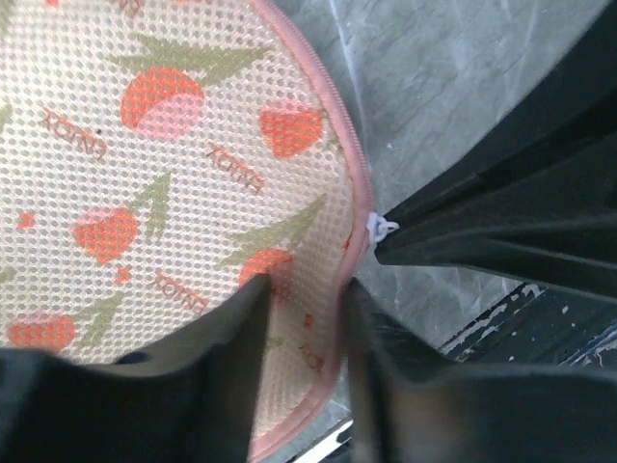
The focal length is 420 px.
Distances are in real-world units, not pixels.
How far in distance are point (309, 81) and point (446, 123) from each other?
0.302 feet

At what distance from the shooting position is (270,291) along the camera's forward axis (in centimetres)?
14.6

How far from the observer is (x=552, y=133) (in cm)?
8.9

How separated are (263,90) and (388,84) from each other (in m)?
0.077

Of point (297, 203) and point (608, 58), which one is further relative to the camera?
point (297, 203)

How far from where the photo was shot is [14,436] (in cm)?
3.1

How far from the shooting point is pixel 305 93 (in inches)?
5.13

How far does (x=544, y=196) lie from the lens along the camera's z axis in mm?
88

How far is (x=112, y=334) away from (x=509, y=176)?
143mm

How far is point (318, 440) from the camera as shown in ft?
0.769

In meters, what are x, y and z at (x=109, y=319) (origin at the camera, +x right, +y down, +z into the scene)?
(-0.073, 0.032, 0.154)

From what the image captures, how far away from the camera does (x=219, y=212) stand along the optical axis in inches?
5.75

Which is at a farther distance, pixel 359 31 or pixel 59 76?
pixel 359 31

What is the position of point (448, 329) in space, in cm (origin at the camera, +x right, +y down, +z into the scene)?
(7.7, 5.4, 22.5)

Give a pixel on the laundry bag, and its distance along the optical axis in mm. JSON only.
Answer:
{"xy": [110, 146], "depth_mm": 140}

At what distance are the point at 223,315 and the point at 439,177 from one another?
7.0 centimetres

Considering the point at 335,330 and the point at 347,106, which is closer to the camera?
the point at 335,330

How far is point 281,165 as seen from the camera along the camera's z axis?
0.139m
